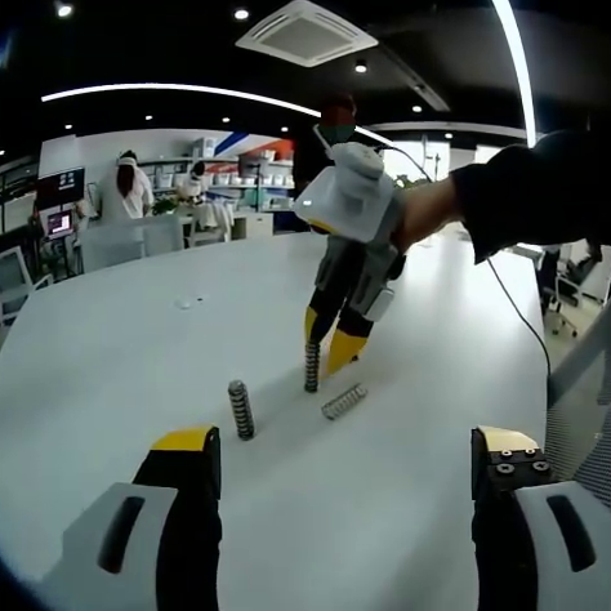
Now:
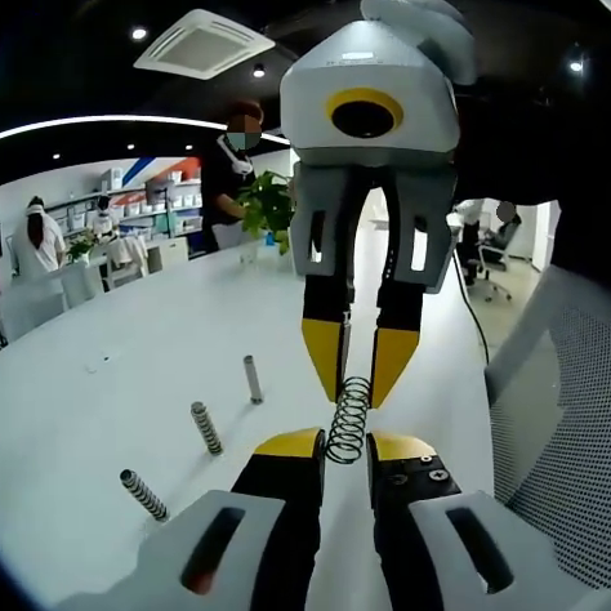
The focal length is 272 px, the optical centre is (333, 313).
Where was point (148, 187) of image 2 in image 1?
[242, 160]
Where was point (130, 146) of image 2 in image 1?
[225, 119]
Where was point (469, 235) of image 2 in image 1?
[548, 263]
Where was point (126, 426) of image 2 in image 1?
[225, 360]
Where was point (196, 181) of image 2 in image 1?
[288, 162]
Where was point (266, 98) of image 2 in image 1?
[364, 93]
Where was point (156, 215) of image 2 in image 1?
[246, 189]
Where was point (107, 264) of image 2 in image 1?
[191, 225]
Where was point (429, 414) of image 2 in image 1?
[500, 401]
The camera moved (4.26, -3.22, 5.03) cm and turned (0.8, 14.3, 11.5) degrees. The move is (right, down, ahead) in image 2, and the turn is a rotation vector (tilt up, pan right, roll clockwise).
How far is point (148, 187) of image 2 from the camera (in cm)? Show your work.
In image 1: (242, 160)
Lens distortion: too large to triangulate
Depth ≈ 242.9 cm
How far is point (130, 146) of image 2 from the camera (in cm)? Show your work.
In image 1: (225, 119)
Lens distortion: too large to triangulate
Depth ≈ 260.7 cm
